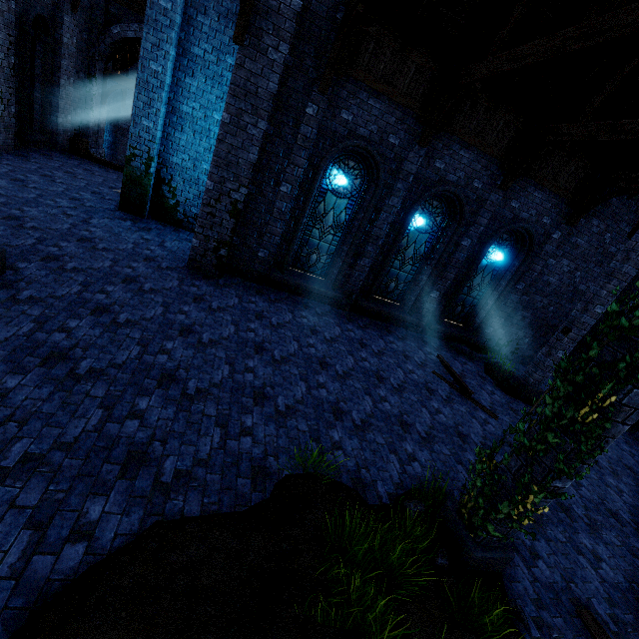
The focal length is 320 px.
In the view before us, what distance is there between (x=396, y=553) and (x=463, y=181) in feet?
31.4

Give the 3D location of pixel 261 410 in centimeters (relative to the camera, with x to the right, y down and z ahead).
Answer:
(-96, 150, 524)

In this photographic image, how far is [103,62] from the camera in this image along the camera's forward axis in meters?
16.0

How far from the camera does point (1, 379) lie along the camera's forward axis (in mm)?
3961

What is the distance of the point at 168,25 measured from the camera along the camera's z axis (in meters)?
8.82

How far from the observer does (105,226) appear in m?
9.27

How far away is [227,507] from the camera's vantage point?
3.69 m

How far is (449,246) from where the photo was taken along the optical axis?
33.3 ft

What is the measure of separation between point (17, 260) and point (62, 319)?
2.18 meters

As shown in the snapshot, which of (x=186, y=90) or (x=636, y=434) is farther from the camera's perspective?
(x=636, y=434)

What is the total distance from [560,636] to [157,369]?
646 centimetres

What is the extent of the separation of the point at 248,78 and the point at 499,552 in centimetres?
965

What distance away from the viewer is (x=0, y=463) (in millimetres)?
3195

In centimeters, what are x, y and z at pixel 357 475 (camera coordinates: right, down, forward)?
(58, 237, 485)

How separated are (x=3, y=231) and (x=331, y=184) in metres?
7.84

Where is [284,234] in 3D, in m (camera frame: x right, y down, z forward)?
(-1.04, -2.50, 9.35)

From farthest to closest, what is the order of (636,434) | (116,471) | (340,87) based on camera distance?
(636,434) → (340,87) → (116,471)

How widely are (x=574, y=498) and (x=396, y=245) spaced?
7.35m

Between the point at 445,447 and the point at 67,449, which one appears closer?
the point at 67,449

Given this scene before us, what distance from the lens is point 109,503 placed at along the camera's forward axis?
3262 mm

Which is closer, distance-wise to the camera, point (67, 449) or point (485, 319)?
point (67, 449)

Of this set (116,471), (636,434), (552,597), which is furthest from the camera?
(636,434)

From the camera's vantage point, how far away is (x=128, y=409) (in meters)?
4.29
